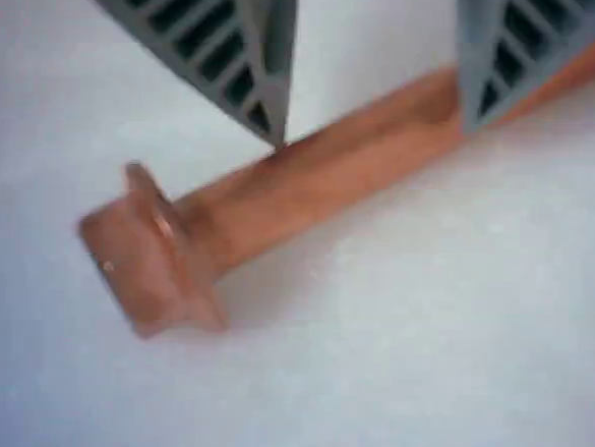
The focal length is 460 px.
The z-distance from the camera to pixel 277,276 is 13.2 cm.
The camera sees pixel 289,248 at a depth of 12.9 cm.
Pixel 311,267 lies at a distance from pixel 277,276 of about 1.0 cm.
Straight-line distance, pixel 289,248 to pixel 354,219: 2.0 cm.
